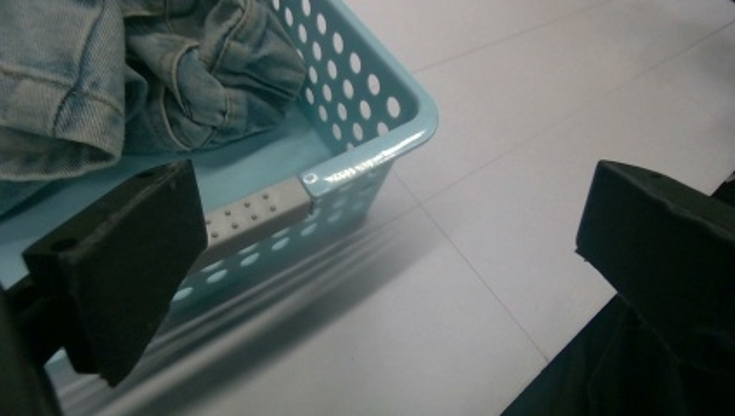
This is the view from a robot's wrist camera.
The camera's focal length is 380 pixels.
viewer distance to the surface at (361, 200) (inches) ... 7.4
straight-line distance the surface at (559, 273) to the surface at (370, 347) (inches) ... 4.8
lens-to-surface at (292, 366) distance (inches) ... 6.6
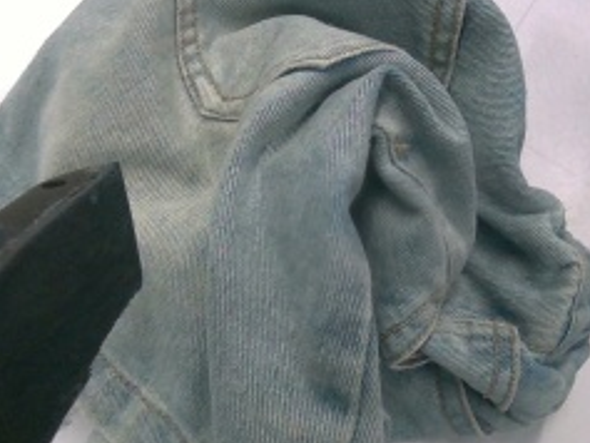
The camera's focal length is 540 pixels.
viewer distance to the surface at (287, 367) (inches) ... 5.1
straight-line distance the surface at (322, 177) to the surface at (302, 284) (inches) ... 1.0
lens-to-surface at (297, 128) distance (inches) ... 5.8
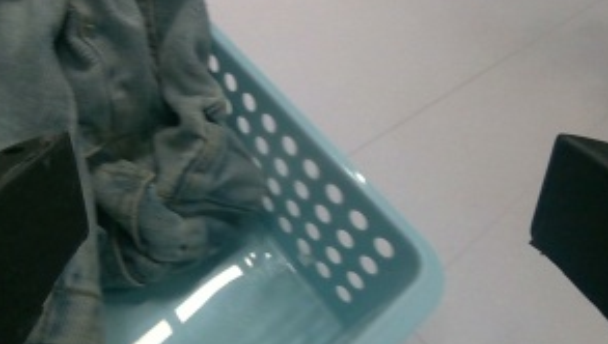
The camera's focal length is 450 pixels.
viewer distance to the surface at (328, 75) (inches) ... 13.5
straight-line distance the surface at (451, 125) to the surface at (542, 322) (inches) ... 5.8
lens-to-surface at (104, 7) distance (inches) ... 7.0
